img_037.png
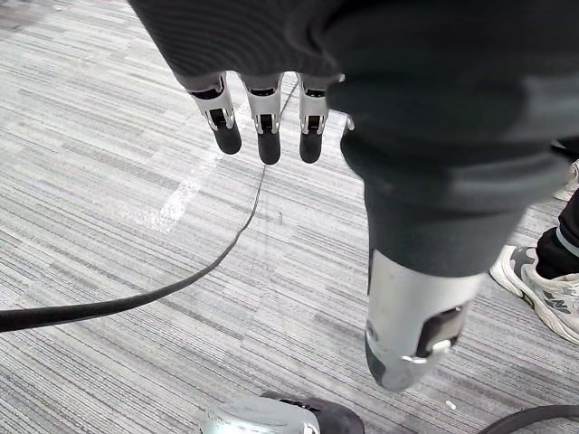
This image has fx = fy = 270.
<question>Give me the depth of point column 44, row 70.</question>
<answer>97.9 centimetres</answer>
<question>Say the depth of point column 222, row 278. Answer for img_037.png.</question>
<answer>59.2 centimetres</answer>
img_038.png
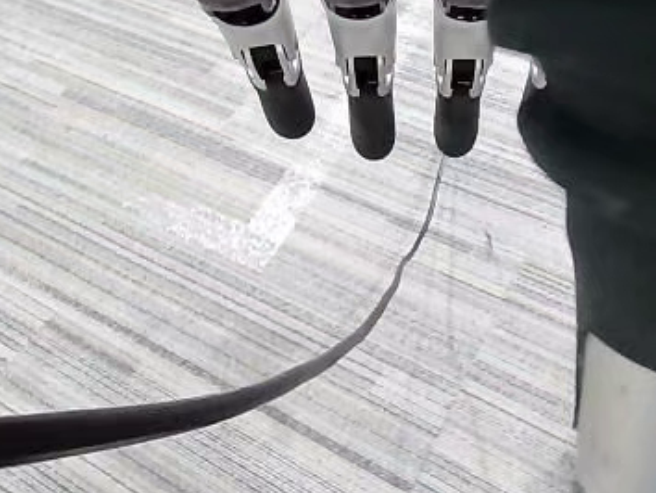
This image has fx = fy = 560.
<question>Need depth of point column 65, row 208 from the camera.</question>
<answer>81.9 centimetres</answer>
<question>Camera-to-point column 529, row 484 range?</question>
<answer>48.9 centimetres</answer>
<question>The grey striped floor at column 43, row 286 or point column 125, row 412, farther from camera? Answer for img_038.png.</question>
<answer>The grey striped floor at column 43, row 286</answer>
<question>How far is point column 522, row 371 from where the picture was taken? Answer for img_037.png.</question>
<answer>50.4 centimetres</answer>
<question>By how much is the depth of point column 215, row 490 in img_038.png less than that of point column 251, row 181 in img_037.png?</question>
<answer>17.6 centimetres</answer>
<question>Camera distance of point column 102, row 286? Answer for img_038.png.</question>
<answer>73.7 centimetres</answer>
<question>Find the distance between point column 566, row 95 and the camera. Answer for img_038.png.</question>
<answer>6.5 centimetres</answer>
